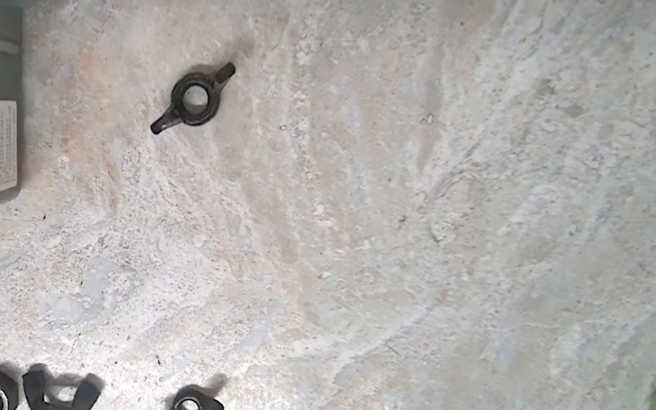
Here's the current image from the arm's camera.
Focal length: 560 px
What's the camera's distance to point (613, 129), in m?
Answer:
0.262 metres
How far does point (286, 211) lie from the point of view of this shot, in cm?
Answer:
25.4 centimetres
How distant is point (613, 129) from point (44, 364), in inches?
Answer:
10.4 inches
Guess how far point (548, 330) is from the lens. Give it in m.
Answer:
0.271 metres
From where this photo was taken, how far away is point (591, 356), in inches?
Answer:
10.8 inches
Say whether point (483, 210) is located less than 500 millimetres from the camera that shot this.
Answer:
yep
